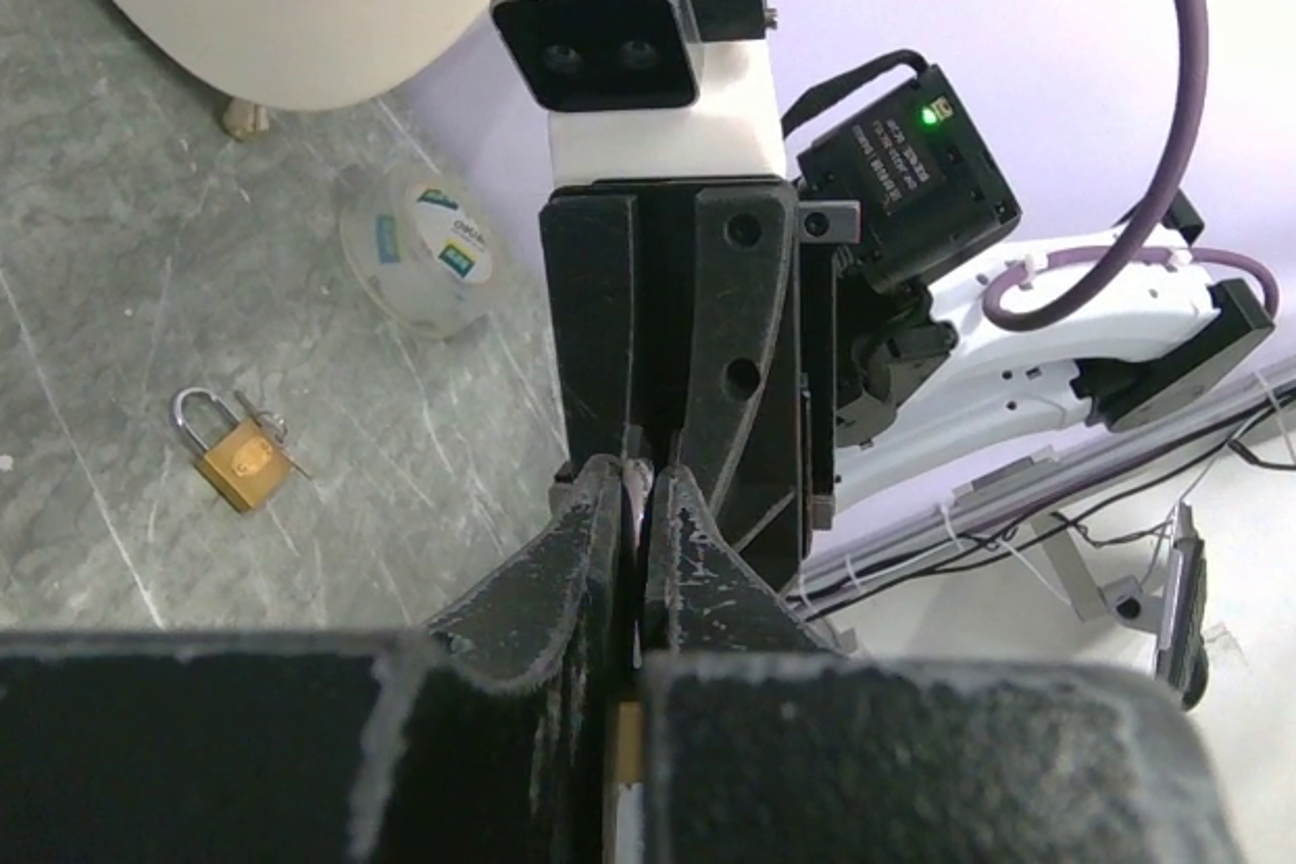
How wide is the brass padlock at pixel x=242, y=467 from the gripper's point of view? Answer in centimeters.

3.4 cm

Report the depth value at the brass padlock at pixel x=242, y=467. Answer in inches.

15.6 in

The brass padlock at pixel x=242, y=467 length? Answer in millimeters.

62 mm

